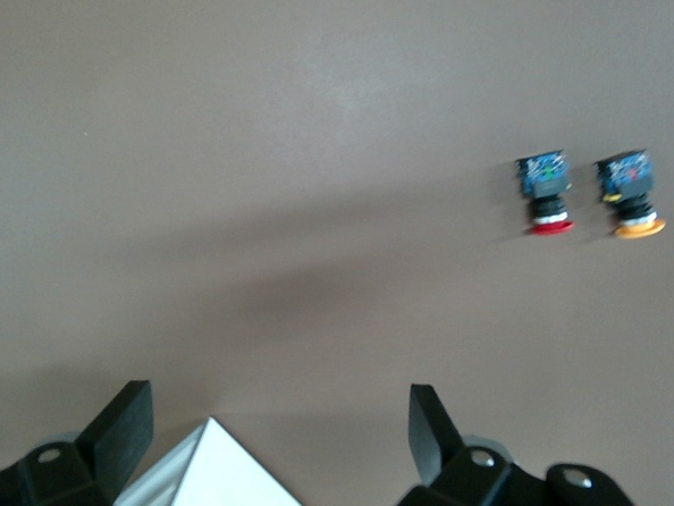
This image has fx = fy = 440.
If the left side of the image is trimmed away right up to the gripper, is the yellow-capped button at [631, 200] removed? No
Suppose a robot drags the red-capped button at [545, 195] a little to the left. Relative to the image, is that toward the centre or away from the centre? Toward the centre
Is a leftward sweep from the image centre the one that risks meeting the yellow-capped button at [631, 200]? No
